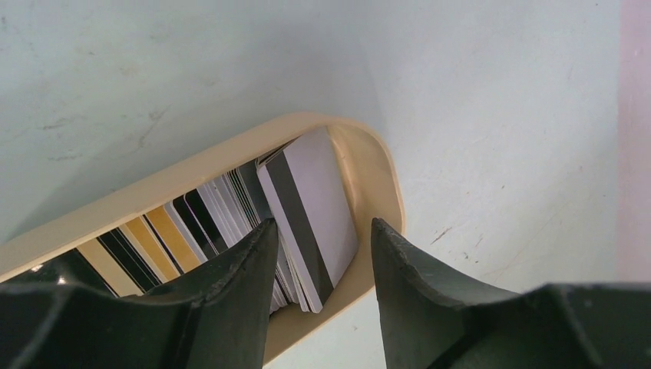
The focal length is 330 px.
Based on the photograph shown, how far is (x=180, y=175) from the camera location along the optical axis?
0.442ft

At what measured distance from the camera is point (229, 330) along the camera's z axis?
7.5 cm

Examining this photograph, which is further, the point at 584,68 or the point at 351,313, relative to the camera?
the point at 584,68

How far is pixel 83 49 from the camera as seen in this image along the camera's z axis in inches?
4.99

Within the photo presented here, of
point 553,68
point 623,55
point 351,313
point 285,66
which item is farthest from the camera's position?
point 623,55

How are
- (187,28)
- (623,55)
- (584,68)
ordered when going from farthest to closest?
(623,55) > (584,68) > (187,28)

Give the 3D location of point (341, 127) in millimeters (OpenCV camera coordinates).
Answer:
(7, -30, 172)

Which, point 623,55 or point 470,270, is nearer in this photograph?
point 470,270

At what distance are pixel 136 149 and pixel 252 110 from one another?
5.6 cm

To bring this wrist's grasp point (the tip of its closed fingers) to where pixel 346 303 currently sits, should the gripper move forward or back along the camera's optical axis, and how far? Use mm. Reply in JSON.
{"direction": "forward", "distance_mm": 25}

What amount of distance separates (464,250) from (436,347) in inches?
9.90

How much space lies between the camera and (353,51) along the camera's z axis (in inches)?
7.19

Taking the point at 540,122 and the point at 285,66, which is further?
the point at 540,122

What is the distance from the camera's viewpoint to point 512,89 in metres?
0.259

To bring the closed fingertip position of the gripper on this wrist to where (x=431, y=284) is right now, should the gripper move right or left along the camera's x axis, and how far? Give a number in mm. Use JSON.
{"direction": "right", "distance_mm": 25}

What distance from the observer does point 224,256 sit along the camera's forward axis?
0.099m

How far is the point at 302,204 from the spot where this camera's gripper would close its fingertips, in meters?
0.017

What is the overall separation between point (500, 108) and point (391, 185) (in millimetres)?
144

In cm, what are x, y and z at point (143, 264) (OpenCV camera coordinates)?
(-7.9, 3.4, 14.1)

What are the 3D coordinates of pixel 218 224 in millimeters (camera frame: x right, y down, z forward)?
(-49, 17, 149)

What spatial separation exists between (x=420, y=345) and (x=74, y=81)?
152 millimetres

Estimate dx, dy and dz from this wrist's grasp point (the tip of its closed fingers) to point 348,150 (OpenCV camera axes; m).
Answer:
(0.013, -0.037, 0.030)

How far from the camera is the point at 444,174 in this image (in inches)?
9.79

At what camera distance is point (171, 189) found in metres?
0.123

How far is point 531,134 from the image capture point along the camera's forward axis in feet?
0.951

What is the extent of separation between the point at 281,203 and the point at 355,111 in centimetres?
7.7
